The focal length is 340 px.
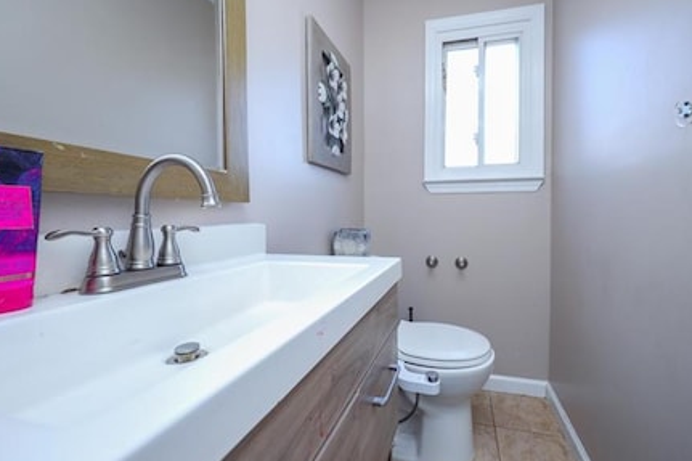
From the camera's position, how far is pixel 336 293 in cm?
55

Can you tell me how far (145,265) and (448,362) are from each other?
0.96 m

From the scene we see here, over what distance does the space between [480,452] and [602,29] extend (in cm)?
159

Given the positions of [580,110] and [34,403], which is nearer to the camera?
[34,403]

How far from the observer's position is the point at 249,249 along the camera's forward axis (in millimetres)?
967

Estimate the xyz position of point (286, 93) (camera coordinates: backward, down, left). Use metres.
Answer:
(-1.16, -0.46, 0.18)

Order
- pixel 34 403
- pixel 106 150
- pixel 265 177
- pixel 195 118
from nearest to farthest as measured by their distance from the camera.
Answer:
pixel 34 403, pixel 106 150, pixel 195 118, pixel 265 177

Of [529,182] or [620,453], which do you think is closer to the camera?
[620,453]

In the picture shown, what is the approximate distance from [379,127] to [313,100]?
2.17 ft

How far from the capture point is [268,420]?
35 cm

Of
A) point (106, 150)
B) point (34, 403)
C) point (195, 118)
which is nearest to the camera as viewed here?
point (34, 403)

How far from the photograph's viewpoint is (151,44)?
76cm

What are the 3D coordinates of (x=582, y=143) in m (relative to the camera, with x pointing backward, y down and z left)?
(-1.19, -0.34, -0.92)

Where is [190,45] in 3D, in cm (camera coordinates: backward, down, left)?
(-83, -43, 34)

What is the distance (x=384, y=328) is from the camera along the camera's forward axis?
0.78 meters

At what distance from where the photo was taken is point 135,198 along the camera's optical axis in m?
0.66

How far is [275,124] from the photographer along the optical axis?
111cm

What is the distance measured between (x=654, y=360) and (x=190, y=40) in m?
1.33

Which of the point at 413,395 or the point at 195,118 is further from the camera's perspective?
the point at 413,395

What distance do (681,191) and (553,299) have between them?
1009 mm

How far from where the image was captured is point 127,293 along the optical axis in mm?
586

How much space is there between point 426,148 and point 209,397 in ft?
5.50

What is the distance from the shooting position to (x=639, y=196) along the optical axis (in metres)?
0.80
